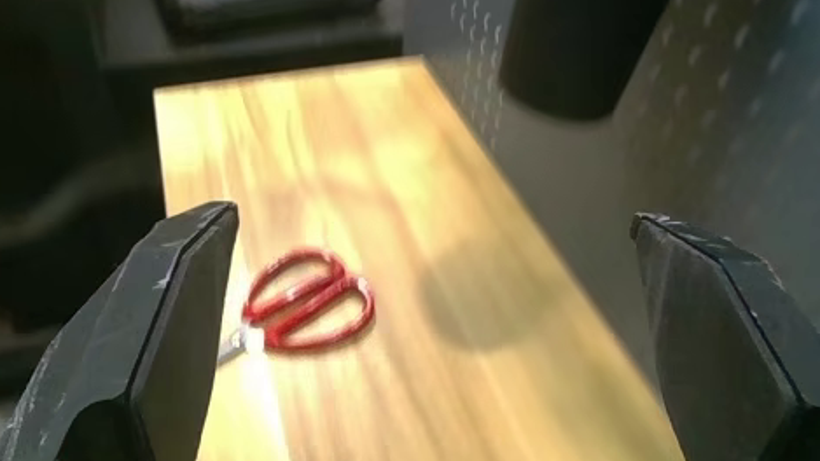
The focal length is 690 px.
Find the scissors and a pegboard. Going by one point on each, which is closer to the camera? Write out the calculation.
Scissors: at (275, 316), depth ~ 48.7 cm
Pegboard: at (757, 124), depth ~ 33.0 cm
Comparison: 33.0 < 48.7
Answer: pegboard
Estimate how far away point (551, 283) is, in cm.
52.6
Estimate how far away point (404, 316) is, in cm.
49.4
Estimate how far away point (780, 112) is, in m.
0.32
